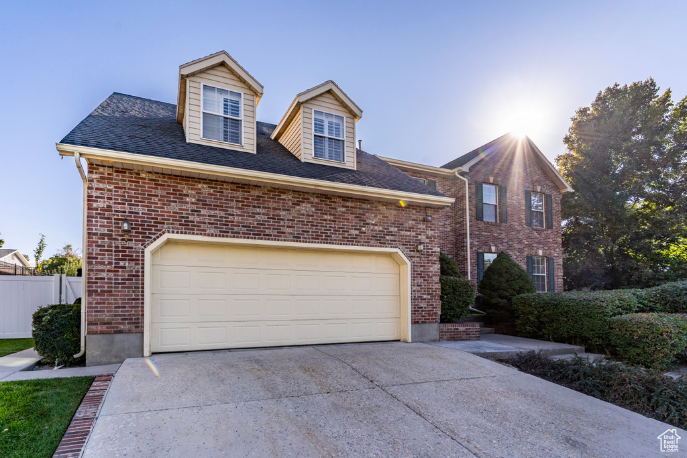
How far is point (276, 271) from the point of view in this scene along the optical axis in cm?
802

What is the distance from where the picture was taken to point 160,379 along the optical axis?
211 inches

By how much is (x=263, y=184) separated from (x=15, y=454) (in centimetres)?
543

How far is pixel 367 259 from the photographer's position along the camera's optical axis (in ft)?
29.5

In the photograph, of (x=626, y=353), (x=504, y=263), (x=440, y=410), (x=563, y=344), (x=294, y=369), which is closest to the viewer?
(x=440, y=410)

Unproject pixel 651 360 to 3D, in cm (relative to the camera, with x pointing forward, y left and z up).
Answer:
(752, -601, -257)

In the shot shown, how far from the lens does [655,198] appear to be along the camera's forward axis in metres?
18.9

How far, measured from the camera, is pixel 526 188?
629 inches

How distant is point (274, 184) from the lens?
784cm

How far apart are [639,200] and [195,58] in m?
21.4

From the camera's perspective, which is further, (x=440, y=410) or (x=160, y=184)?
(x=160, y=184)

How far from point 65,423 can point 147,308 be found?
2795mm

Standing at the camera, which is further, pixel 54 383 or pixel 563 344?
pixel 563 344

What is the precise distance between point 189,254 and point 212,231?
0.61 m

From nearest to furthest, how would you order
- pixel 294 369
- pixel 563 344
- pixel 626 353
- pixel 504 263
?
pixel 294 369 → pixel 626 353 → pixel 563 344 → pixel 504 263

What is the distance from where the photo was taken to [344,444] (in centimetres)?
382

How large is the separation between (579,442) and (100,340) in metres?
7.00

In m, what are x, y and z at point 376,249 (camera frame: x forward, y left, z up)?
(8.85, -0.76, -0.46)

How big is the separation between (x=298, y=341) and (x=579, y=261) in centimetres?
1759

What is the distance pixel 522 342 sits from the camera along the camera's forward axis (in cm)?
976

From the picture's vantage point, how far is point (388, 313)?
29.7 feet

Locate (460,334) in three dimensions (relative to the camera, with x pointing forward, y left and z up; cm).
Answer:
(955, -290, -263)

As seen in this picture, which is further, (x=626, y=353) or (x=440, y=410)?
(x=626, y=353)
